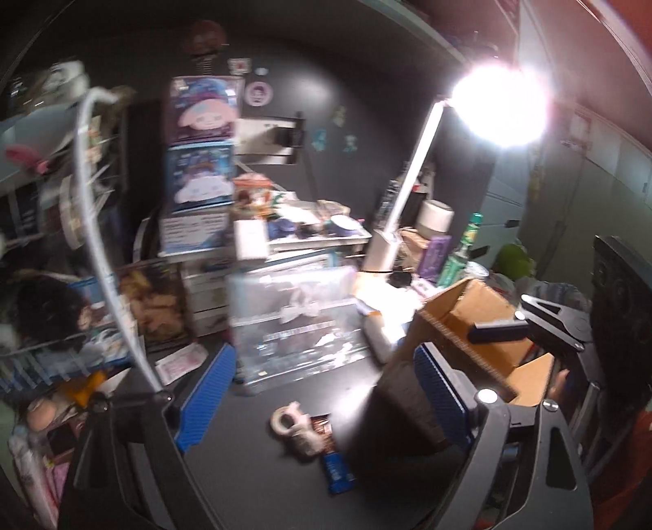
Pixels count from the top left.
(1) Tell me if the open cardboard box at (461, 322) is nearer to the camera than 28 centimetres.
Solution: no
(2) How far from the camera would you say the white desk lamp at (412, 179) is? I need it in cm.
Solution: 44.9
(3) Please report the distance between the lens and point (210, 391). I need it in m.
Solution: 0.083
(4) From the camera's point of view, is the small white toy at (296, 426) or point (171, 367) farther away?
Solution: point (171, 367)
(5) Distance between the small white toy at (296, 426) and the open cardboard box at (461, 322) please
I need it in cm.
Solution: 29.4
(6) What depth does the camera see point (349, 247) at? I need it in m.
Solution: 0.439
